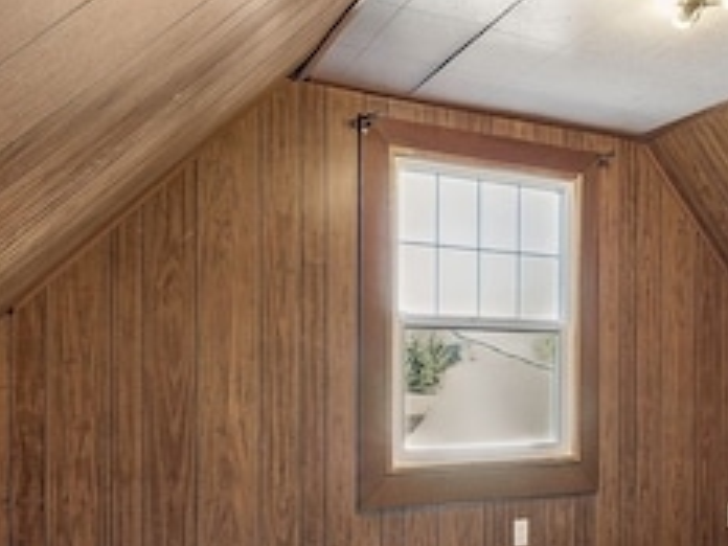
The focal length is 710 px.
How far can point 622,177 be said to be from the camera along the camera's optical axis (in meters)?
3.32

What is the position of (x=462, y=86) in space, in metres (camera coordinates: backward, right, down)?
(-2.86, 0.40, -0.68)

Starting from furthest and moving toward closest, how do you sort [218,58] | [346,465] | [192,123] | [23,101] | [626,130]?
[626,130] > [346,465] > [192,123] > [218,58] > [23,101]

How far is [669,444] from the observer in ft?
10.6

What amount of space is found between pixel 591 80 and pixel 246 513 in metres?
2.05

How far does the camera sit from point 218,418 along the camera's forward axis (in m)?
2.52

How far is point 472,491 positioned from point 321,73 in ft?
5.67

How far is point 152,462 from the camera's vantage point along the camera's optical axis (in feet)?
7.90

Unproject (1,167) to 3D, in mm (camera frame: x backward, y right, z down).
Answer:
(-1174, -560, -148)

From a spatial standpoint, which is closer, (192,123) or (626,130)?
(192,123)

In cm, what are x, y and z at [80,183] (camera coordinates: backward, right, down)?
(-161, -61, -17)

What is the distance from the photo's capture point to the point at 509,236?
3152 mm

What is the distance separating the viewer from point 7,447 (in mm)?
2268

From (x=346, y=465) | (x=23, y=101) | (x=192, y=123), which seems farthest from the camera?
(x=346, y=465)

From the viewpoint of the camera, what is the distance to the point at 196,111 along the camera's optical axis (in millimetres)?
1988

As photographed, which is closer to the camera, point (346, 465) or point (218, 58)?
point (218, 58)

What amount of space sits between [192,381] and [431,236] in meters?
1.15

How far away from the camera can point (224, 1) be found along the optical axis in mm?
1351

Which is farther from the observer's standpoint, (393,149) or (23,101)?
(393,149)

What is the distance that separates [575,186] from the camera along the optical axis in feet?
10.5

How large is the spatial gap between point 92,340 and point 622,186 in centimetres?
238

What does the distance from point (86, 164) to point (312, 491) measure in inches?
60.8

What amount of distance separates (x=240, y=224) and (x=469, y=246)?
1.00 m
